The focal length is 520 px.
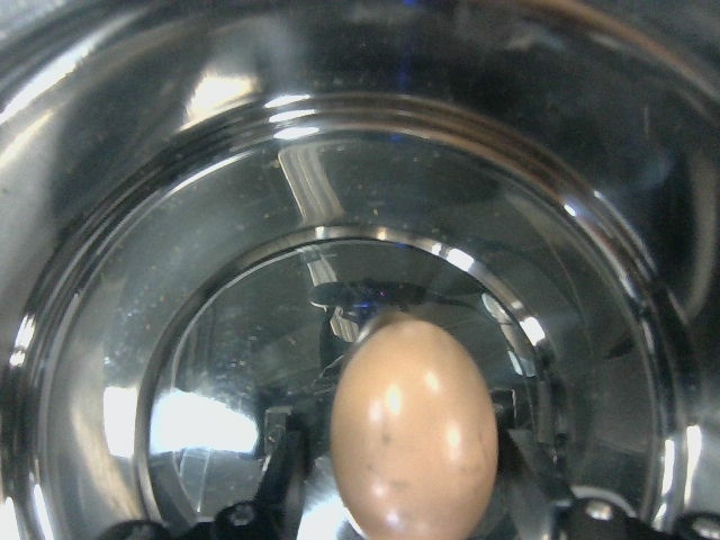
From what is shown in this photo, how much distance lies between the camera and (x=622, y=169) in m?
0.156

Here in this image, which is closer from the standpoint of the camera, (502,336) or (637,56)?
(637,56)

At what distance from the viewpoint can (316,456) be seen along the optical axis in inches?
6.60

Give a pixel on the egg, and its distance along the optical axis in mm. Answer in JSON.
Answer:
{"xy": [415, 433], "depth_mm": 135}

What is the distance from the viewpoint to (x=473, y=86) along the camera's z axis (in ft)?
0.510

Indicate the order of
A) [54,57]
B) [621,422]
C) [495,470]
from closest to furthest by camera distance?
[54,57] < [495,470] < [621,422]

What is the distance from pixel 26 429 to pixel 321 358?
87mm

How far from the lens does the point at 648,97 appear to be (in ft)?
0.444

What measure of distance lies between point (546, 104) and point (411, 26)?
4.6 cm

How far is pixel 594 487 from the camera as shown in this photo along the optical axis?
16.6cm

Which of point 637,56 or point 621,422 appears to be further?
point 621,422

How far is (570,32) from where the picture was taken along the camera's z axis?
132mm

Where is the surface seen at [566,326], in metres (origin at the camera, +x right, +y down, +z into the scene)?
(0.066, 0.019, 0.170)

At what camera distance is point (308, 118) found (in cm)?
16.1

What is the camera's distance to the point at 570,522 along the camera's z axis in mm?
107

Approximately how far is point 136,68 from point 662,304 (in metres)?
0.167

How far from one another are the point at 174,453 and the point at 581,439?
0.428ft

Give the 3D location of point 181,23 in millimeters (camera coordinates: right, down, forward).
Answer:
(-47, -64, 134)
